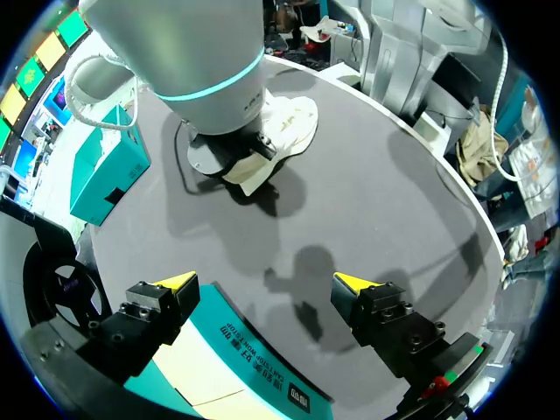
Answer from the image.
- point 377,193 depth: 345 millimeters
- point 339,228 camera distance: 333 millimeters
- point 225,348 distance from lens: 185 millimeters
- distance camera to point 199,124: 150 millimeters
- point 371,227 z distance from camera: 324 millimeters
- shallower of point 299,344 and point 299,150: point 299,344
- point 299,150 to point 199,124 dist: 277 millimeters
